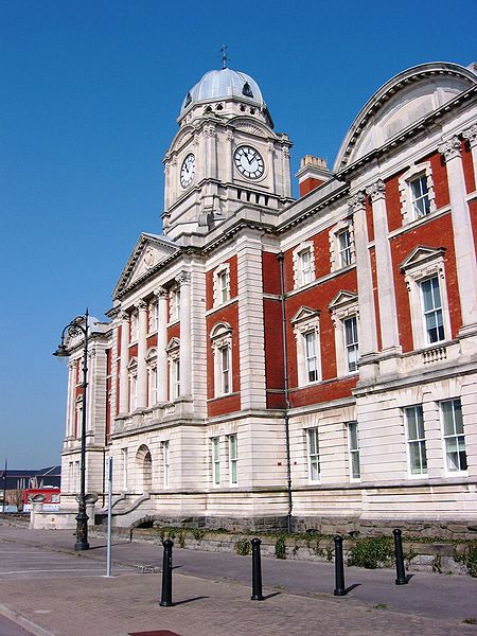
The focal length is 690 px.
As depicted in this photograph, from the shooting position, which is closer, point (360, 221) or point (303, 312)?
point (360, 221)

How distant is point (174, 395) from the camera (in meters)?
39.3

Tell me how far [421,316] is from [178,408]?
16.8 meters

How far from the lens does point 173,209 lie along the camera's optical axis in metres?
51.0

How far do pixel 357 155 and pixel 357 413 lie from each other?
34.6 ft

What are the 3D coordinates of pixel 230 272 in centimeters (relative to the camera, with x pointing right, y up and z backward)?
(-42, 240, -3662)

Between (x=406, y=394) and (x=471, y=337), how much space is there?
3329 mm

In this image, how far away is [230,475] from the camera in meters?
34.6

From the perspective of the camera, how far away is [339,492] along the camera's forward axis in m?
29.6

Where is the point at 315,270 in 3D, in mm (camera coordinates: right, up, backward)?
(3699, 2271, -33156)

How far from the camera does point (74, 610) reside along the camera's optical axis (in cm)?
1294

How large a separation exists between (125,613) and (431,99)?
20488mm

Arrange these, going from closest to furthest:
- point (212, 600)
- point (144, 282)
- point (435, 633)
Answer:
point (435, 633) → point (212, 600) → point (144, 282)

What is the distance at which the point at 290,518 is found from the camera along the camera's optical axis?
3228cm

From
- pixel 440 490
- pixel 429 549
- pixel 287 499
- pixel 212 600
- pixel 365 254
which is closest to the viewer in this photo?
pixel 212 600

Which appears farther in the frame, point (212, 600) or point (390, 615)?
point (212, 600)

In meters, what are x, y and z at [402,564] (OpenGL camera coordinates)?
(3.79, -5.70, -15.94)

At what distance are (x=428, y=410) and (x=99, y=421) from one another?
40456 mm

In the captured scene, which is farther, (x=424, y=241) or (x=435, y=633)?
(x=424, y=241)

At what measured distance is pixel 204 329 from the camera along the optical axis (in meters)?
38.1

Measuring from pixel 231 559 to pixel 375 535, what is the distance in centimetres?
509

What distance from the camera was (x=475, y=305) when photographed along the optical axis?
22.0 metres

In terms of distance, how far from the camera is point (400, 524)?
76.5ft
